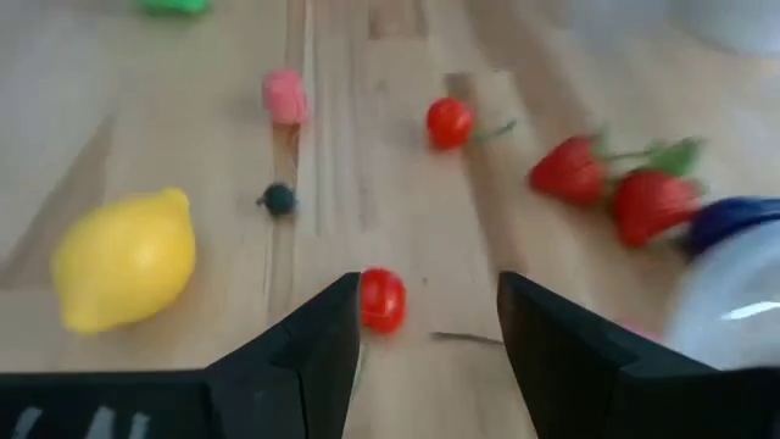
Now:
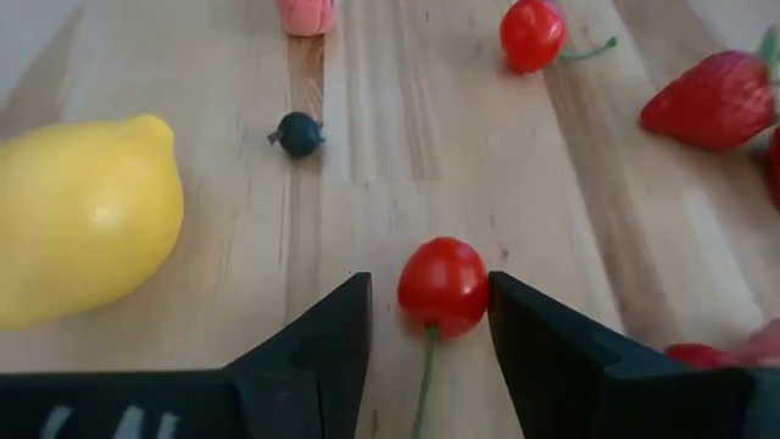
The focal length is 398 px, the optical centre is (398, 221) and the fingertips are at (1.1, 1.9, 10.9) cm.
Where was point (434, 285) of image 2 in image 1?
[367, 300]
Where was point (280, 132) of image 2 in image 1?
[265, 197]
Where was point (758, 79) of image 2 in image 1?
[593, 158]
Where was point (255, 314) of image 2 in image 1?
[244, 328]
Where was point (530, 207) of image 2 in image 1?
[444, 247]
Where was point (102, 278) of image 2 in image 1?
[142, 303]
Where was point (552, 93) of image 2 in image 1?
[467, 162]
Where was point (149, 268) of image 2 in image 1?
[171, 297]
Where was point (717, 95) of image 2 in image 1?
[569, 167]
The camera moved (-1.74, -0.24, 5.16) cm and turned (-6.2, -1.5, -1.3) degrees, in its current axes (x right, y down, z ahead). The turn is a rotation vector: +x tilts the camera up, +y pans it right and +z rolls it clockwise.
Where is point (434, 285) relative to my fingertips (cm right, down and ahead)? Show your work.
In image 1: (367, 300)
Lens distortion: small
With the camera's turn undone = (367, 300) rotated by (6.2, 1.5, 1.3) degrees = (377, 255)
Shift in x = 377 - 434 = -57 px
Pixels from centre = 377 - 398 = -21 px
Depth = (focal length · move right - pixels from centre · move ahead) / shift = (398 · (-1.74) - (-21) · 5.16) / (-57) = (-692.52 - (-108.36)) / (-57) = -584.16 / (-57) = 10.2 cm
Right of the camera = (x - centre x) · depth / focal length = (434 - 398) · 10.2 / 398 = 0.9 cm
Down from the camera = (y - centre y) · depth / focal length = (285 - 221) · 10.2 / 398 = 1.6 cm
Offset = (right, down, depth) - fingertips = (0.9, 1.6, 10.2) - (1.1, 1.9, 10.9) = (-0.2, -0.3, -0.7) cm
Between the fingers? yes
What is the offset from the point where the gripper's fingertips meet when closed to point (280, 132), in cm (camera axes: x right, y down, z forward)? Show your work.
In image 1: (265, 197)
Lens distortion: small
With the camera's turn undone = (265, 197) rotated by (6.2, 1.5, 1.3) degrees = (276, 151)
Shift in y = 151 - 132 = 19 px
Pixels from centre = 151 - 221 = -70 px
Depth = (focal length · move down - pixels from centre · move ahead) / shift = (398 · (-0.24) - (-70) · 5.16) / 19 = (-95.52 - (-361.2)) / 19 = 265.68 / 19 = 14.0 cm
Right of the camera = (x - centre x) · depth / focal length = (280 - 398) · 14.0 / 398 = -4.2 cm
Down from the camera = (y - centre y) · depth / focal length = (132 - 221) · 14.0 / 398 = -3.1 cm
Offset = (right, down, depth) - fingertips = (-4.2, -3.1, 14.0) - (1.1, 1.9, 10.9) = (-5.3, -5.0, 3.1) cm
Between the fingers? no
